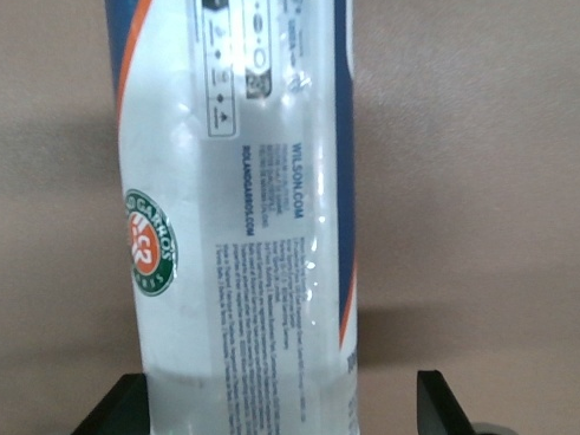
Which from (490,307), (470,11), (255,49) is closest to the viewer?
(255,49)

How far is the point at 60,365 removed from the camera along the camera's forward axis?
8.35 inches

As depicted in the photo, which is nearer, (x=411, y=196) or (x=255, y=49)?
(x=255, y=49)

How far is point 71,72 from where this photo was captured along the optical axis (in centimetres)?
18.5

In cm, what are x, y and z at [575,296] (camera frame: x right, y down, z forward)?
(12.6, 3.5, 19.3)

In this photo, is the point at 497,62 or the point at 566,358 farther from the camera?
the point at 566,358

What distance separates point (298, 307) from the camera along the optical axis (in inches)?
5.00

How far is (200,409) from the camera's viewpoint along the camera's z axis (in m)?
0.132

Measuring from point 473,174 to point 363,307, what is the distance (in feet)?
0.241

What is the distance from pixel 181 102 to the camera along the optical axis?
0.115m

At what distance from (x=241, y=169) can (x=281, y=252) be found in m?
0.024

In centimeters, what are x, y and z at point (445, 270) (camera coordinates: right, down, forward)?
(6.7, 2.3, 19.4)

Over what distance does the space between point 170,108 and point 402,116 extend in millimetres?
100

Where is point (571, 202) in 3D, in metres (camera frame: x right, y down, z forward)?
(0.118, -0.006, 0.185)

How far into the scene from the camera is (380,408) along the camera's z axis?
209mm

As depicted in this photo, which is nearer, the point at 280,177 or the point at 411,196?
the point at 280,177

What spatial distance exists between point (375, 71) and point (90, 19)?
11.3cm

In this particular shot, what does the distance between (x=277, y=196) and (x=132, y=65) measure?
0.050 meters

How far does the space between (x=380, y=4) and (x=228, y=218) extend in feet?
0.362

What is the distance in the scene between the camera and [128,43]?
0.117m

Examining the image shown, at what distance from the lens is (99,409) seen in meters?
0.128

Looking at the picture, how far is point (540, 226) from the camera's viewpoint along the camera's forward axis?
18.8 cm

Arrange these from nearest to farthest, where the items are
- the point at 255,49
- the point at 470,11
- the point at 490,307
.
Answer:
1. the point at 255,49
2. the point at 470,11
3. the point at 490,307
